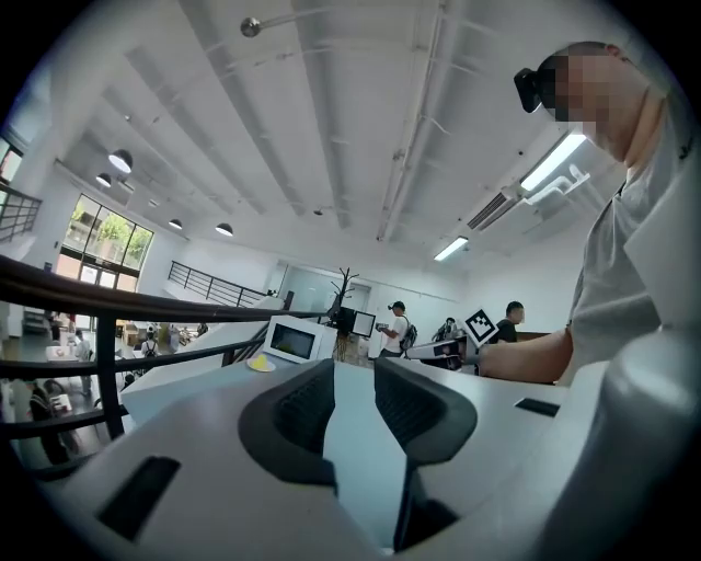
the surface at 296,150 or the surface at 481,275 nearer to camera the surface at 296,150
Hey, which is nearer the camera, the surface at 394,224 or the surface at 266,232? the surface at 394,224
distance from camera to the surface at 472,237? 3.17 metres
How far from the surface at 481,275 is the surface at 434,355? 5.06 metres
